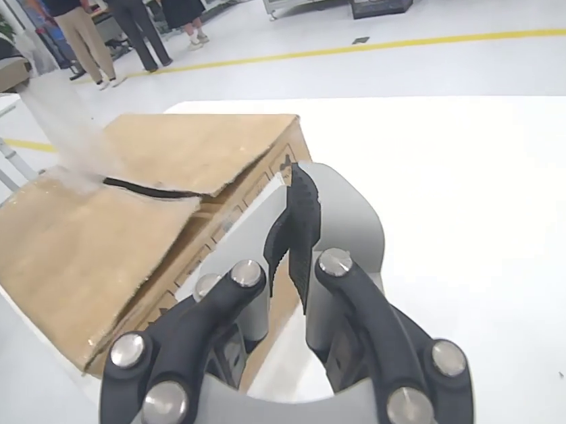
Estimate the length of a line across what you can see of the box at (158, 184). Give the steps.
Real size ~ 23.0 cm
Endpoints: (24, 313), (231, 115)
Apparent size = sqrt((231 - 24)**2 + (313 - 115)**2) = 286 px
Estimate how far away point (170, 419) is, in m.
0.05
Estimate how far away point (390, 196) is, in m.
0.40
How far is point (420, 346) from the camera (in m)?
0.07
